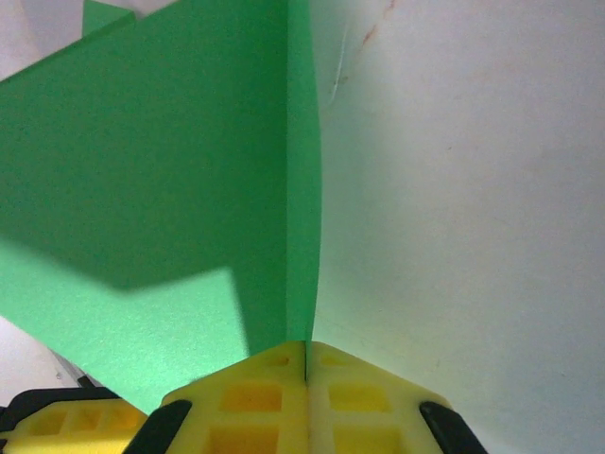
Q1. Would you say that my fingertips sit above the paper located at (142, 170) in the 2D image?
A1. no

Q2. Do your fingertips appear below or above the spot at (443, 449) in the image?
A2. above

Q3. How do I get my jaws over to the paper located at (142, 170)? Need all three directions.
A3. left 4.3 cm; up 4.2 cm; forward 2.5 cm

